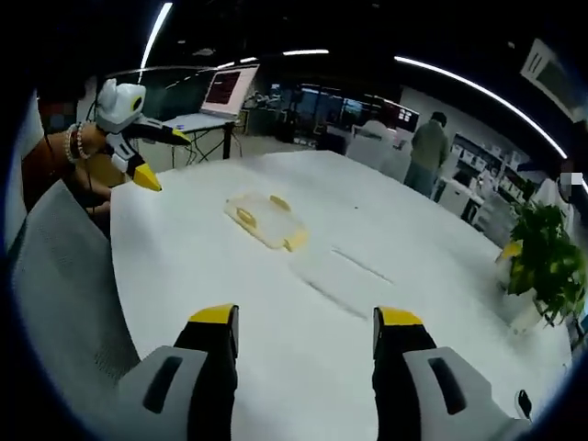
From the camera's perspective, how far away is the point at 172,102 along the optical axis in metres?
3.487

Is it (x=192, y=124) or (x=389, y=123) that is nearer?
(x=192, y=124)

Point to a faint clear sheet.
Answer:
[340, 273]

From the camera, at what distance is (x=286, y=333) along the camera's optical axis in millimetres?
220

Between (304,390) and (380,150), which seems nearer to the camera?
(304,390)

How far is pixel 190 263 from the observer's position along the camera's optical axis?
0.272m

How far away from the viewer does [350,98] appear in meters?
4.180

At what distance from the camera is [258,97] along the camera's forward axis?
474.6 centimetres

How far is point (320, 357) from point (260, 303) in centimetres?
10.9

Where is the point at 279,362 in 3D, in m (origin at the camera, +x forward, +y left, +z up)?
(0.184, 0.025, -0.163)

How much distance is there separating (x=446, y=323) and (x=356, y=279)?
21.5 cm

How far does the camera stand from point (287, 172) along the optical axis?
0.693 metres

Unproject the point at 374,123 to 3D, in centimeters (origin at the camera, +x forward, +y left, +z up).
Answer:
(198.0, -87.0, 118.9)

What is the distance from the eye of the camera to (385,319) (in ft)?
0.284

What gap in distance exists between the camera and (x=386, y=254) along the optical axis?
402mm

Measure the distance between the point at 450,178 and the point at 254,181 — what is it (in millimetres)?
3259

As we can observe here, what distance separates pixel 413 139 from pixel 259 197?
2641 millimetres

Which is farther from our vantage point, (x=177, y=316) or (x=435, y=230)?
(x=435, y=230)
